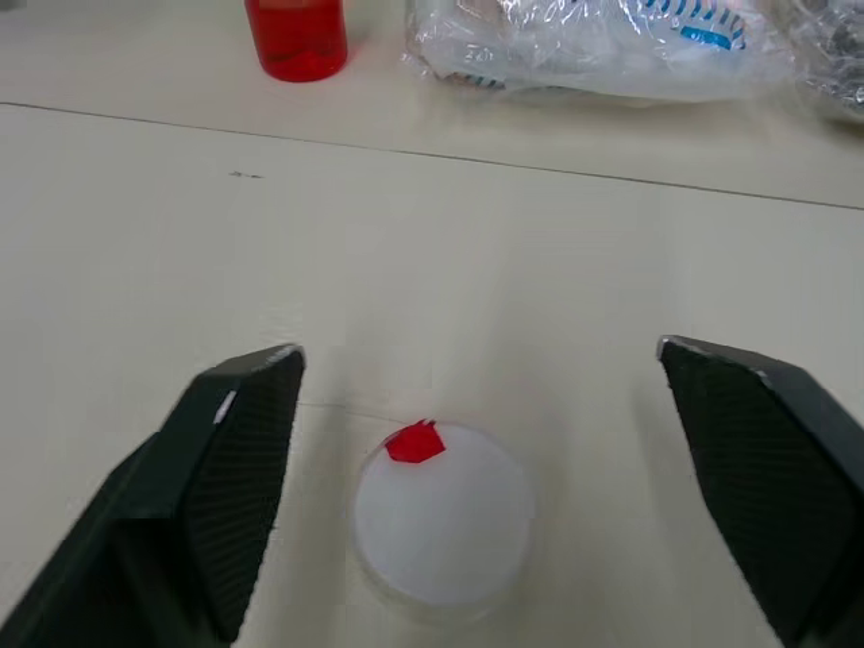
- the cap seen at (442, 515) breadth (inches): 1.4
